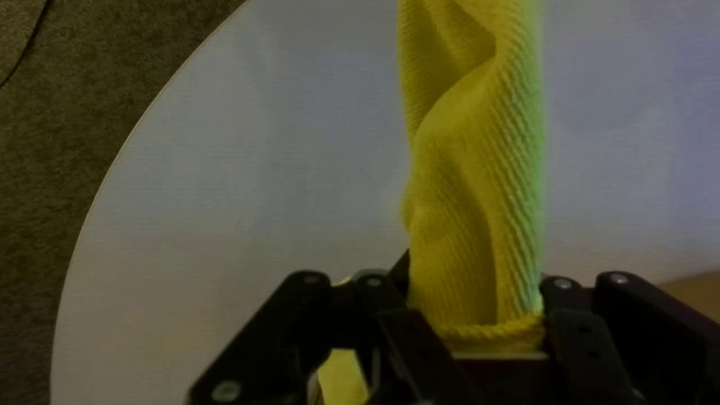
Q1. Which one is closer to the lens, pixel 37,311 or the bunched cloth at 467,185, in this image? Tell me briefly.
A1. the bunched cloth at 467,185

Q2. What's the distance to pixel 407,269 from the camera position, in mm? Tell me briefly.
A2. Around 137 mm.

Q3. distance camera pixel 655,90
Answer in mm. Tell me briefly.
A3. 357 mm or so.

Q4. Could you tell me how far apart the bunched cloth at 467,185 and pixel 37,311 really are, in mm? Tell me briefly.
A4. Approximately 1723 mm.

